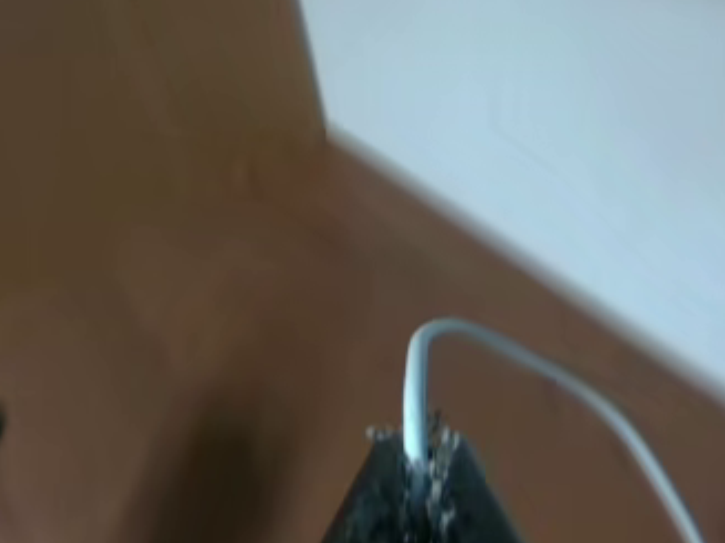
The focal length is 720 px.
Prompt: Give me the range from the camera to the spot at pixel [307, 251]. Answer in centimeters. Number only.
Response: 85.0

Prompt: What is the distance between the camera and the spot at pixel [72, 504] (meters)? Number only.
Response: 0.661

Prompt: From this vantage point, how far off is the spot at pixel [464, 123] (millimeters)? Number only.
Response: 747

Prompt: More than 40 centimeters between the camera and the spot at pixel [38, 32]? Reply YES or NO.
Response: YES

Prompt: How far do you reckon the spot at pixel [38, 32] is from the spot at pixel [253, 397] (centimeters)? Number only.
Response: 44.4

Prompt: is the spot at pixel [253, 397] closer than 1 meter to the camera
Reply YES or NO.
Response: YES

